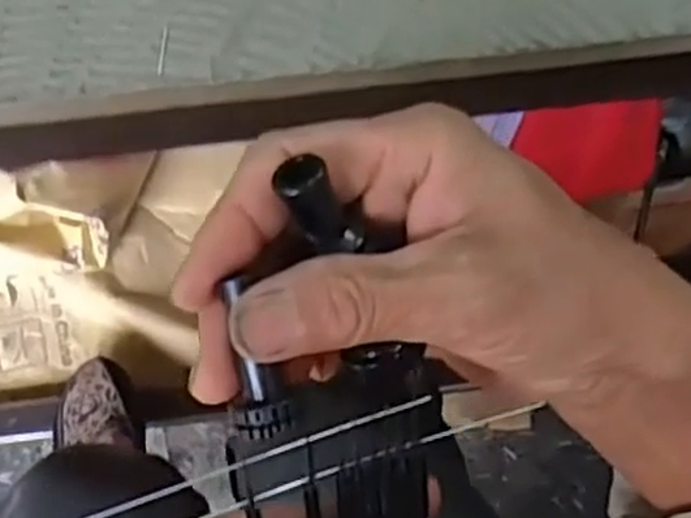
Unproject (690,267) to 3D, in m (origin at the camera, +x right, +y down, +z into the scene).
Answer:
(0.426, 0.010, 1.133)

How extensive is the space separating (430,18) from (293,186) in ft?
0.475

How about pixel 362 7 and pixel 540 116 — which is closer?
pixel 362 7

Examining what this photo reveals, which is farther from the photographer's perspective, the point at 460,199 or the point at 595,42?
the point at 595,42

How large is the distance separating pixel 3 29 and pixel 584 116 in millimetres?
511

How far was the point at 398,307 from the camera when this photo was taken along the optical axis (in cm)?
20.3

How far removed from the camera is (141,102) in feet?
1.026

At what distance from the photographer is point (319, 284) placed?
0.203 meters

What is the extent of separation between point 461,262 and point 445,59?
13.5 cm

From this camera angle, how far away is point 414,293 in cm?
20.2

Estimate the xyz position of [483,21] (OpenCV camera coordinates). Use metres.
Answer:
(0.049, -0.085, 0.327)

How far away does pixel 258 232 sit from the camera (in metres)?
0.212

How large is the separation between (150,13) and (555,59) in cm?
14.6

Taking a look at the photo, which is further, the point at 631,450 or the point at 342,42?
the point at 342,42

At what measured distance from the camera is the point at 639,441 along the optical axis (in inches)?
9.76

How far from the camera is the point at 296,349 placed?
20.3cm

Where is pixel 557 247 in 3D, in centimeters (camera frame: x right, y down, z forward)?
(4.9, -0.3, 21.2)

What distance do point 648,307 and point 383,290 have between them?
0.224ft

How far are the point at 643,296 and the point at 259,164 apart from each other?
0.322ft

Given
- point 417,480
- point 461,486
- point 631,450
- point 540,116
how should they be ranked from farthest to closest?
point 540,116 → point 461,486 → point 631,450 → point 417,480

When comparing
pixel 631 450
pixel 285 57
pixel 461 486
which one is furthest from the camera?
pixel 461 486

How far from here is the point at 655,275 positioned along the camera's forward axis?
225 mm

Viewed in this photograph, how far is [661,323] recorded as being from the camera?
225mm
